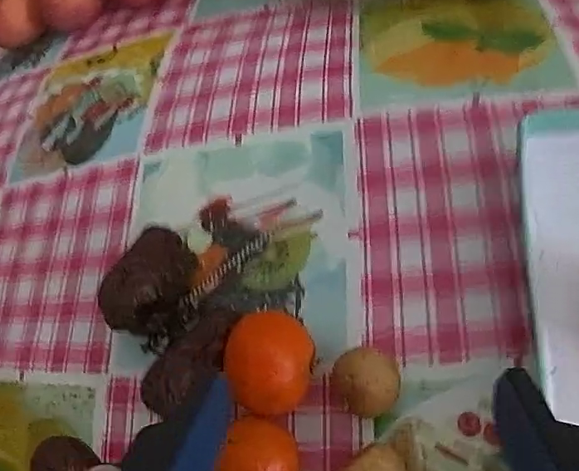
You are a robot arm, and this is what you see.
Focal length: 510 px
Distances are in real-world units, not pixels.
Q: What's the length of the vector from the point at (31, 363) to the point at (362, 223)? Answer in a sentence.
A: The distance of the point at (31, 363) from the point at (362, 223) is about 19 centimeters.
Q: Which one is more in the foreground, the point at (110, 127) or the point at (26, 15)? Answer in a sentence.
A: Looking at the point at (110, 127) and the point at (26, 15), what sits nearer the lens is the point at (110, 127).
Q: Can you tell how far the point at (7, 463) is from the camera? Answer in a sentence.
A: The camera is separated from the point at (7, 463) by 22 centimeters.
